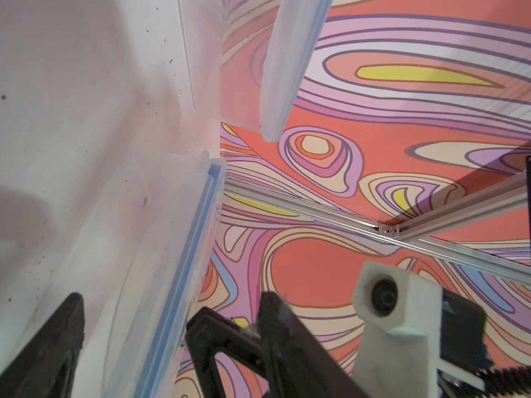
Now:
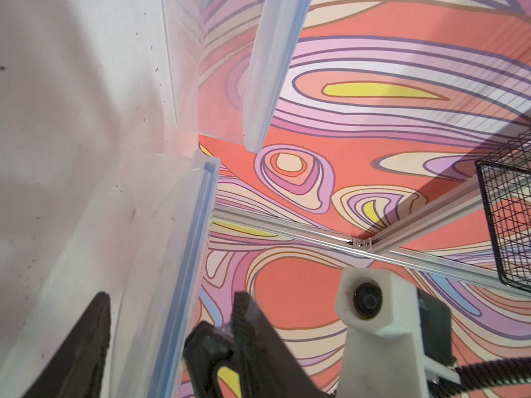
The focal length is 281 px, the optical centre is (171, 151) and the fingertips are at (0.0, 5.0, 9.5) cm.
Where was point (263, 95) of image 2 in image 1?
[282, 86]
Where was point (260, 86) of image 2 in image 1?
[279, 77]
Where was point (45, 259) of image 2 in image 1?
[54, 255]
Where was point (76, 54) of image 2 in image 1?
[80, 67]
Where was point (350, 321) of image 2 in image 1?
[366, 317]
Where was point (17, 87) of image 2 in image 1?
[19, 111]
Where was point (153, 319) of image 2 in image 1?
[147, 316]
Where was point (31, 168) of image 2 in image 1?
[36, 181]
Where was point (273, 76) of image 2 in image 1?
[293, 67]
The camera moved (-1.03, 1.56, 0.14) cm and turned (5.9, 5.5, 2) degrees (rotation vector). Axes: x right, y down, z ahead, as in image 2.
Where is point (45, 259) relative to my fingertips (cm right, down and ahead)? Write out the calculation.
Same point in image 1: (54, 255)
Lens distortion: small
Corrected for the turn = (54, 255) rotated by (-5.9, -5.5, -2) degrees = (19, 300)
Disparity in y = 300 − 259 = 41 px
Pixels from centre = 300 − 151 = 149 px
Depth = (focal length × move down − pixels from centre × move ahead) ÷ disparity = (281 × 1.56 − 149 × 0.14) ÷ 41 = (438.36 − 20.86) ÷ 41 = 417.5 ÷ 41 = 10.2 cm
Right of the camera ≈ -4.6 cm
Down from the camera ≈ 3.7 cm
From the fingertips = (right, down, depth) − fingertips = (-4.6, 3.7, 10.2) − (0.0, 5.0, 9.5) = (-4.6, -1.3, 0.7) cm
Would closing now pinch that exact spot? maybe
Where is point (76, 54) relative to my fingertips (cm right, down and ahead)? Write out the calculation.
Same point in image 1: (80, 67)
Lens distortion: small
Corrected for the turn = (80, 67) rotated by (-5.9, -5.5, -2) degrees = (49, 99)
Disparity in y = 99 − 54 = 45 px
Pixels from centre = 99 − 151 = -52 px
Depth = (focal length × move down − pixels from centre × move ahead) ÷ disparity = (281 × 1.56 − (-52) × 0.14) ÷ 45 = (438.36 − (-7.28)) ÷ 45 = 445.64 ÷ 45 = 9.9 cm
Right of the camera ≈ -3.4 cm
Down from the camera ≈ -3.2 cm
From the fingertips = (right, down, depth) − fingertips = (-3.4, -3.2, 9.9) − (0.0, 5.0, 9.5) = (-3.4, -8.2, 0.4) cm
Would closing now pinch that exact spot? no
